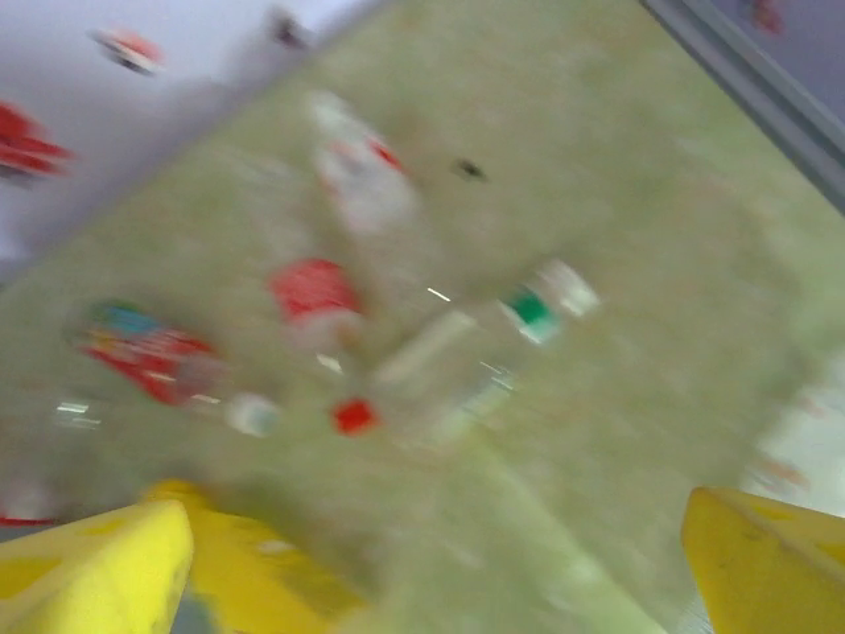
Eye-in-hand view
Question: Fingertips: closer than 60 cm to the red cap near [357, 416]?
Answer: yes

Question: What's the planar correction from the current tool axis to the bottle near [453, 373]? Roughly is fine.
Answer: right by 2 cm, then down by 13 cm

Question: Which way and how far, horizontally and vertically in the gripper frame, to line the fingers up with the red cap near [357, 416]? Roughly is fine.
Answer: left by 5 cm, then down by 15 cm

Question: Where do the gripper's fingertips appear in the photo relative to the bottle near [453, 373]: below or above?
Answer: below

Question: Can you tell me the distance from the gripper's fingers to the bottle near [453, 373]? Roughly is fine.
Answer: 30 cm

